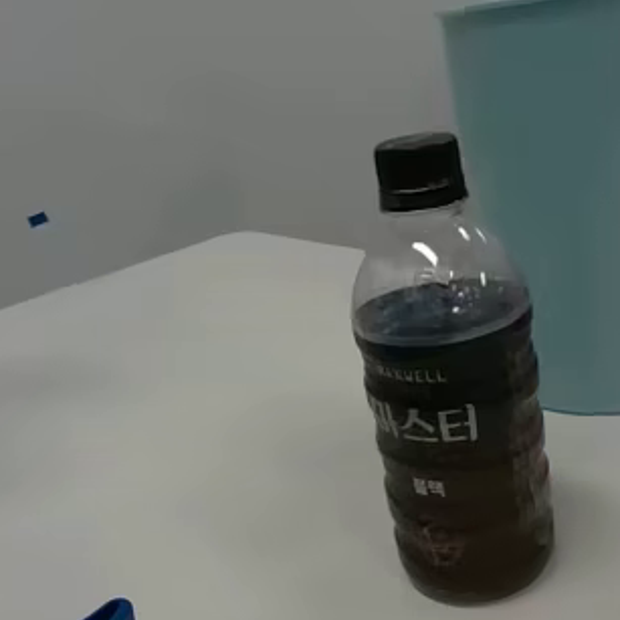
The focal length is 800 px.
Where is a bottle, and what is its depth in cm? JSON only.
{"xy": [443, 336], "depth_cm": 27.4}
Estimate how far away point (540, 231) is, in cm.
41.5
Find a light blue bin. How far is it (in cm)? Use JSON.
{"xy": [612, 152], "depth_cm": 38.4}
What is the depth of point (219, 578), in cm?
37.0
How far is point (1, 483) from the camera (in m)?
0.49
